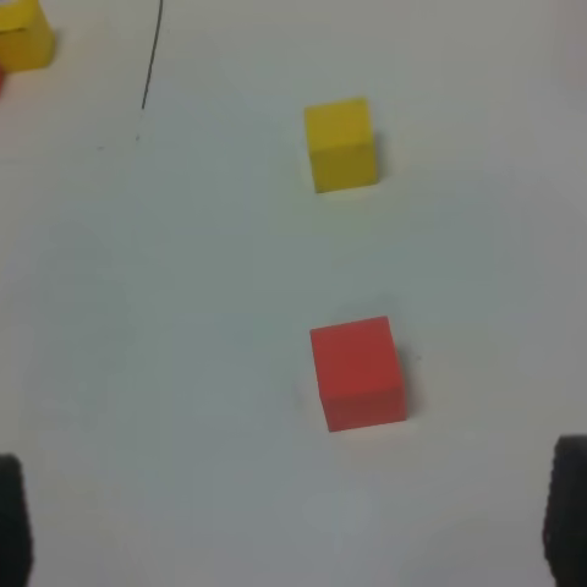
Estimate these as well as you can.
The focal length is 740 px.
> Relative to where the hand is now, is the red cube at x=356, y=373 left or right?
right
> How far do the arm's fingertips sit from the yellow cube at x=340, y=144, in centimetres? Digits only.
35.9
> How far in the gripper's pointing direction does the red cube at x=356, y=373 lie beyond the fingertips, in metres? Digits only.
0.221
